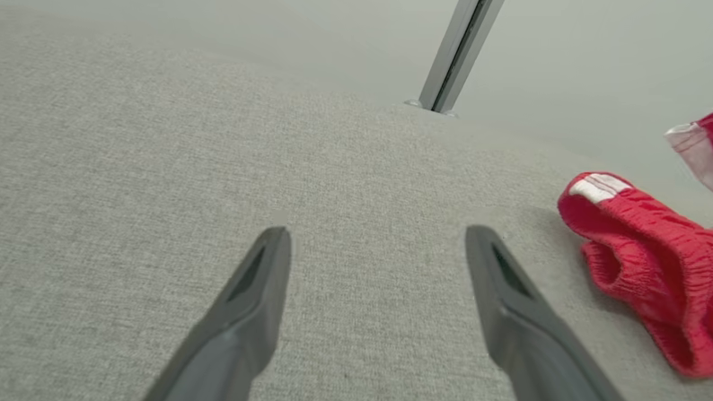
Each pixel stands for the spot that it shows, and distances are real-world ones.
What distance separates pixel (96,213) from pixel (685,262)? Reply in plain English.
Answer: approx 29.4 cm
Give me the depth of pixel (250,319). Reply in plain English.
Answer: 7.9 cm, roughly.
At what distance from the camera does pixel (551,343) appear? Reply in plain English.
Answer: 6.9 cm.
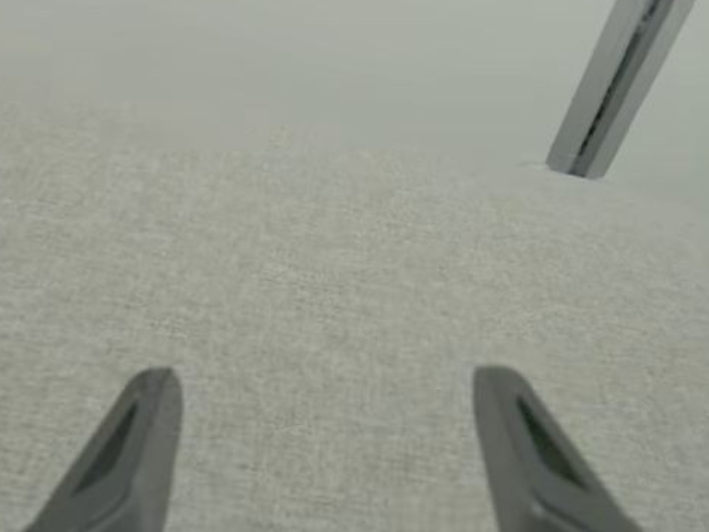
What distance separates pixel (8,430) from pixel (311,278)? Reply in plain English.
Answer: approx 11.4 cm
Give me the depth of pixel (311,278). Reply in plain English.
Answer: 25.9 cm, roughly.
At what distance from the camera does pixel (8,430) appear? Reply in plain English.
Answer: 17.7 cm.
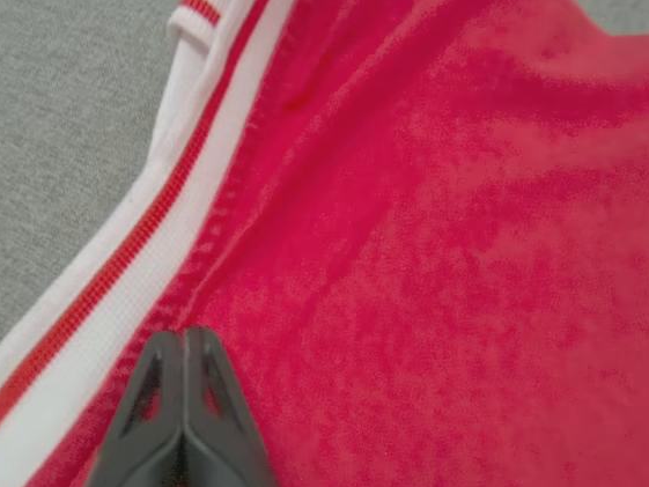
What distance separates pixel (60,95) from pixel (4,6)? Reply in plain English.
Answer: approx 5.9 cm
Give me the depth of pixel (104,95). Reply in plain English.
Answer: 15.3 cm, roughly.
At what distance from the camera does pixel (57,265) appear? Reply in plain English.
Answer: 12.3 cm.
